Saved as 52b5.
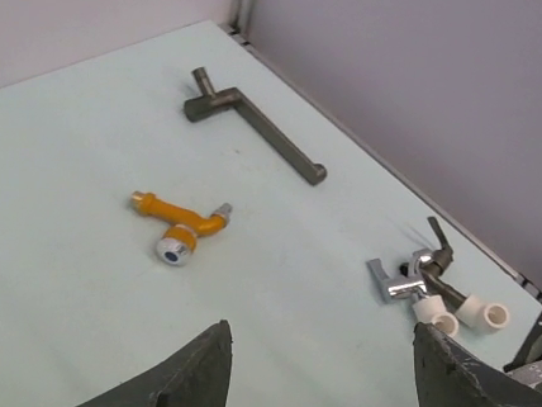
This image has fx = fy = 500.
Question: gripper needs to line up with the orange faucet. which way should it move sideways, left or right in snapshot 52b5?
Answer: left

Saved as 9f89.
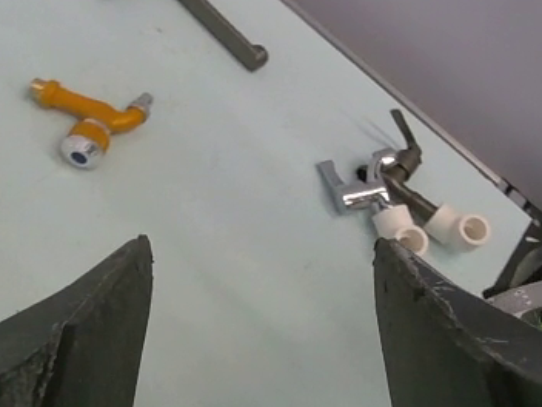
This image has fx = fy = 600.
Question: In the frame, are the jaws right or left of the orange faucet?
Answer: right

